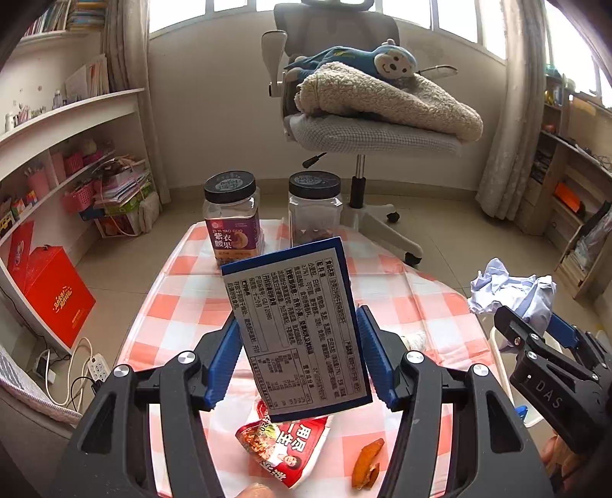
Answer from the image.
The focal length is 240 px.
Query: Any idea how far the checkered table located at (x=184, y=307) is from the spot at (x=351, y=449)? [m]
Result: 0.349
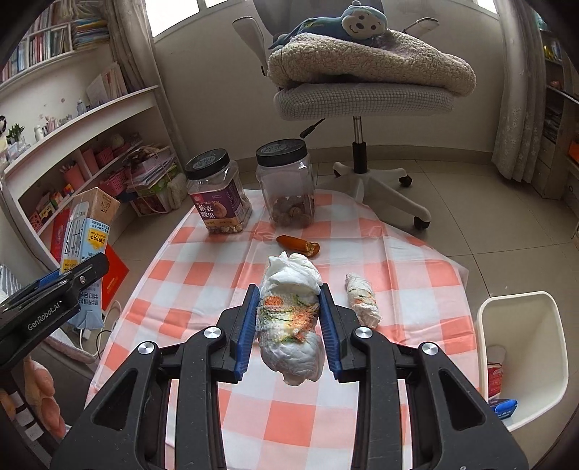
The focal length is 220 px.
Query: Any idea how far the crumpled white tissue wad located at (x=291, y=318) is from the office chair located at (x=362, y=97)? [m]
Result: 0.441
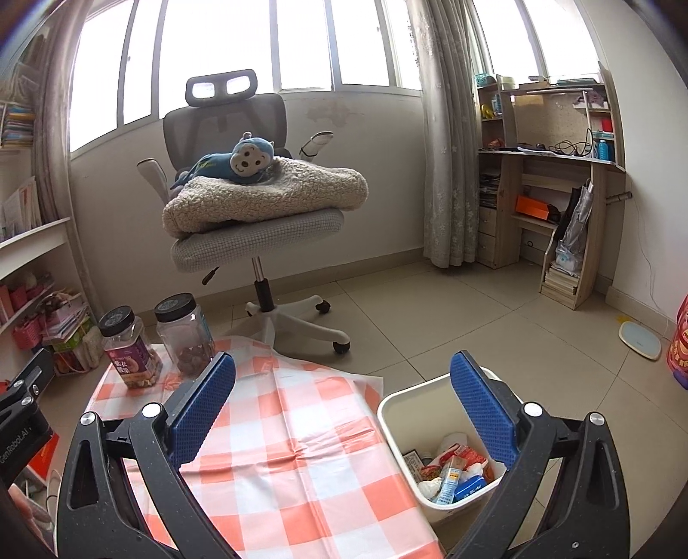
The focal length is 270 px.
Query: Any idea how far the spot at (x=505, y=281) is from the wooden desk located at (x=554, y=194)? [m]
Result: 0.637
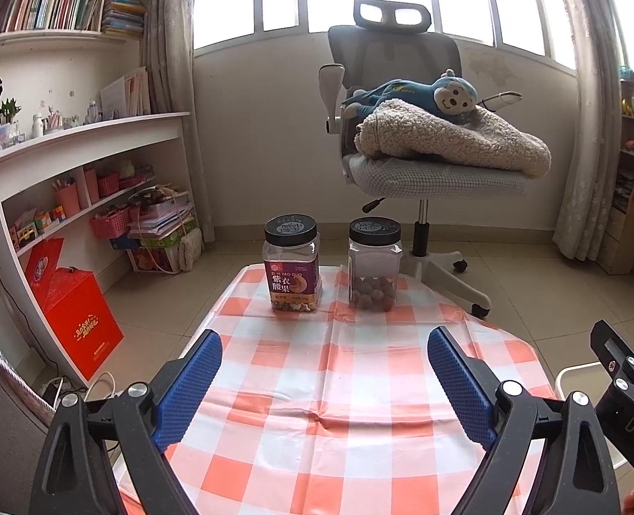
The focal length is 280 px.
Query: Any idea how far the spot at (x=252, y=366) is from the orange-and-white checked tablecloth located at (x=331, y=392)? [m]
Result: 0.137
